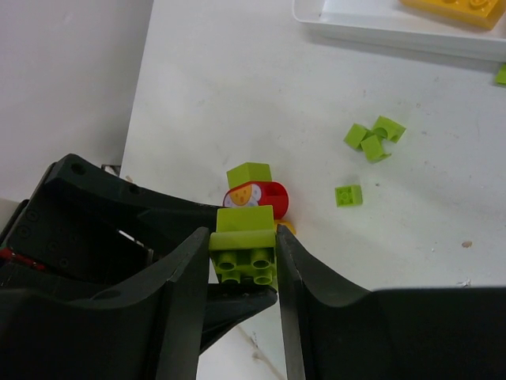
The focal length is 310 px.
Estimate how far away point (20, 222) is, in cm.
14.7
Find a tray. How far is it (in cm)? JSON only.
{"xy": [380, 31], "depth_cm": 20.2}
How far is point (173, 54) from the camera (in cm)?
45.3
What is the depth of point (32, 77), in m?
0.500
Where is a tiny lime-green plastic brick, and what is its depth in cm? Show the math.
Location: (248, 172)
Endpoints: (227, 177), (270, 170)
Size in pixels = √((270 - 227)² + (177 - 170)²) = 44 px
Actual size ≈ 4.4 cm
Distance = focal length · actual size / size in pixels = 310 · 4.4 / 44 = 31.0 cm
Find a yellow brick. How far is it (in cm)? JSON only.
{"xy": [484, 13], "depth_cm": 17.2}
